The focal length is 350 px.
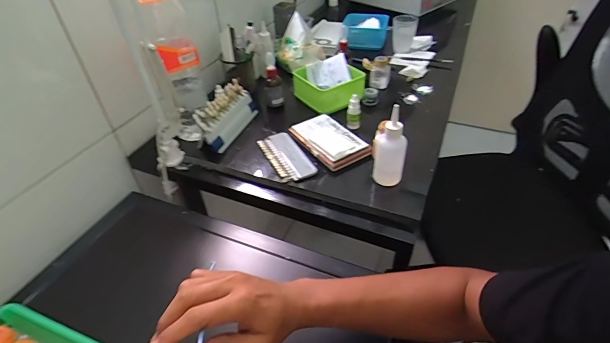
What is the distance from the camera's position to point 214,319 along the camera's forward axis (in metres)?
0.331

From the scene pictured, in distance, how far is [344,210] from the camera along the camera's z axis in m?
0.609

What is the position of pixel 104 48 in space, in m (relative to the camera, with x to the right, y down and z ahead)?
(-0.374, -0.229, 0.652)

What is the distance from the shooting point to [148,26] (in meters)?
0.663

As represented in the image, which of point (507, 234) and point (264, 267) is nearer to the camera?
point (264, 267)

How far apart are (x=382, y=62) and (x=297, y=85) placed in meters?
0.217

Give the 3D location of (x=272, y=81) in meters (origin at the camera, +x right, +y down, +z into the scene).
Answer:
(-0.073, -0.204, 0.794)

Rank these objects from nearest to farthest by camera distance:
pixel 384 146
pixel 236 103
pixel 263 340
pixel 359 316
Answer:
pixel 263 340 < pixel 359 316 < pixel 384 146 < pixel 236 103

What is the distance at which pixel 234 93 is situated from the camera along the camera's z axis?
766mm

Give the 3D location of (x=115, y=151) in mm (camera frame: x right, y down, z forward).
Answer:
(-410, -44, 755)

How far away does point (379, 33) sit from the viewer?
41.25 inches

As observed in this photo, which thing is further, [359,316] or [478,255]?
[478,255]

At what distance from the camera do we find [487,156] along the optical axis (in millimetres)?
1196

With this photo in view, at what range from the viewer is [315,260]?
58.4 centimetres

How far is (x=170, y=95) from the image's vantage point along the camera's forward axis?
649 mm

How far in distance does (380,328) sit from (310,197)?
10.17 inches

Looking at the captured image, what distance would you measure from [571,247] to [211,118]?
980 millimetres

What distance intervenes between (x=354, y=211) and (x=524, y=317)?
11.70 inches

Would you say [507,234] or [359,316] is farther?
[507,234]

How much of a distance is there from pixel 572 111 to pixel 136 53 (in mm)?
1131

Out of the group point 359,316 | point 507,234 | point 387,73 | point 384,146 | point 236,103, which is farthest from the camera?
point 507,234

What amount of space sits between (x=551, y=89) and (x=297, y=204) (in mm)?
1004

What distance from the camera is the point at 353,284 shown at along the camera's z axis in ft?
1.446
